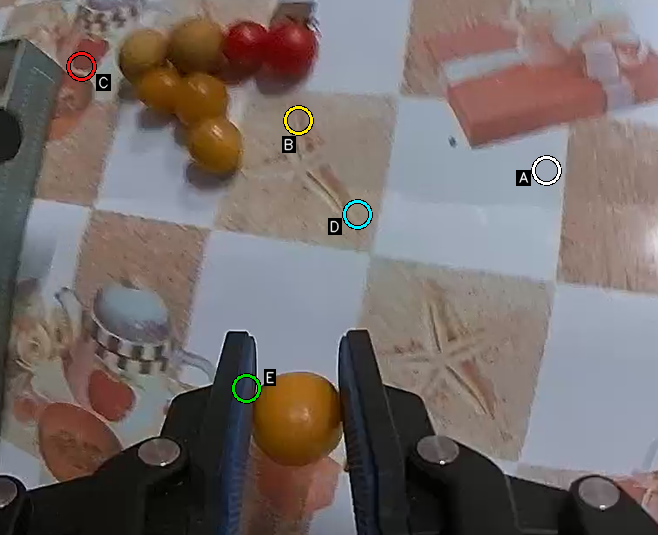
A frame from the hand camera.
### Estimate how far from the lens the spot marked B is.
Around 21.1 centimeters.

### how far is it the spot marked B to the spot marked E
Around 13.8 centimeters.

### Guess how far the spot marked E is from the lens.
Around 10.0 centimeters.

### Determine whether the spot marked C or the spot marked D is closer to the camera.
The spot marked D.

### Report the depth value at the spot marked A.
Around 18.1 centimeters.

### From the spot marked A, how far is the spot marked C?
Around 23.6 centimeters.

